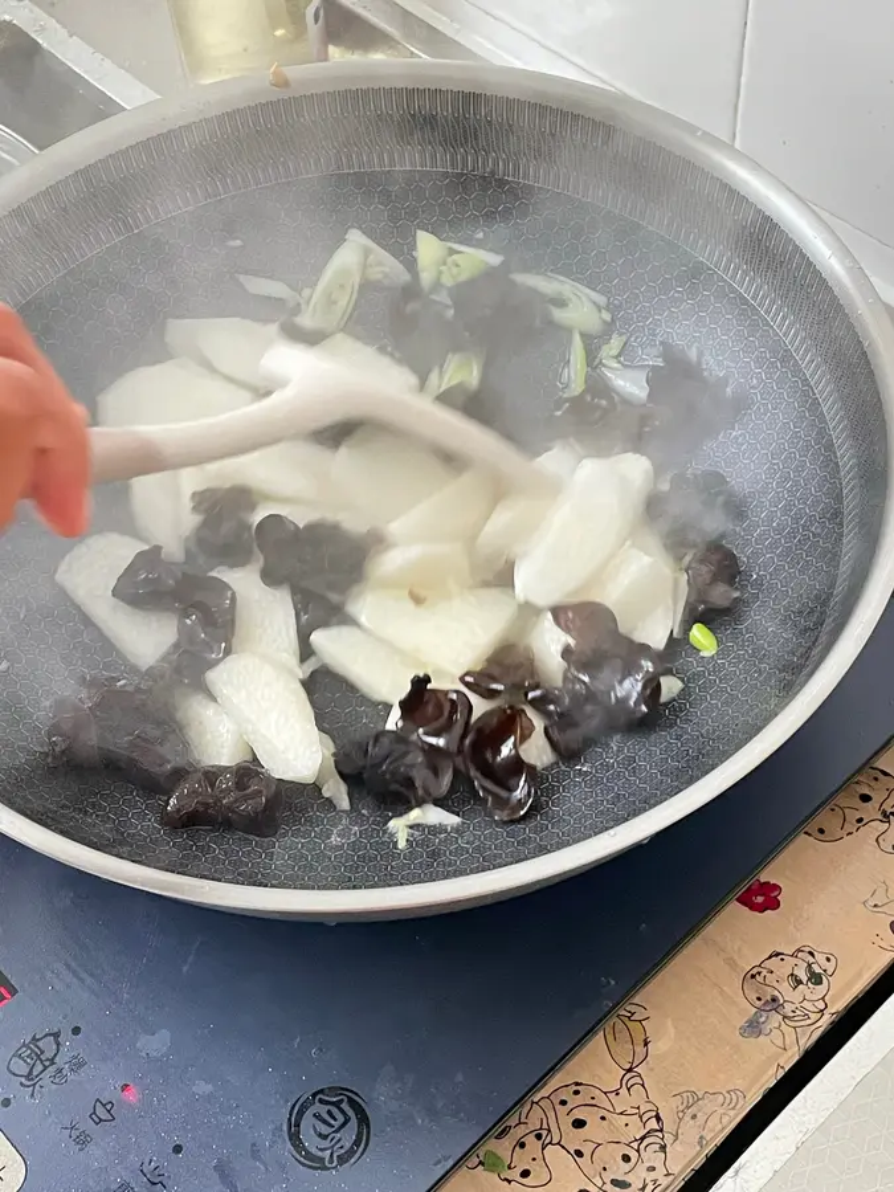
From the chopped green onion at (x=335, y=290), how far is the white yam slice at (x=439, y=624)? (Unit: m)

around 0.159 meters

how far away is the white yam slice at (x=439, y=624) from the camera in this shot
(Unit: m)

around 0.624 meters

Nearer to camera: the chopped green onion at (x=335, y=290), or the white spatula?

the white spatula

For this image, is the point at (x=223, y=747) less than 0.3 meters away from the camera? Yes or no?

no

